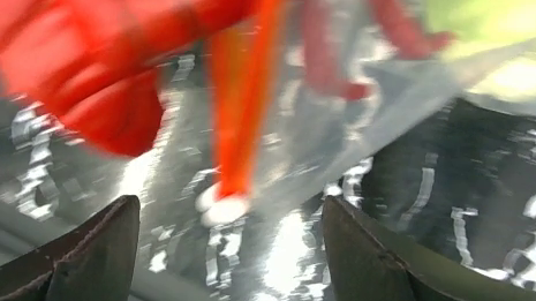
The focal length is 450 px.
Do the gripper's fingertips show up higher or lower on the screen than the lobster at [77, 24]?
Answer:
lower
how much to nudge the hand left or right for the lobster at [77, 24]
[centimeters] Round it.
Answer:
4 centimeters left
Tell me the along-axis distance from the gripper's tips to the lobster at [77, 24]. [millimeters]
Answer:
14 millimeters
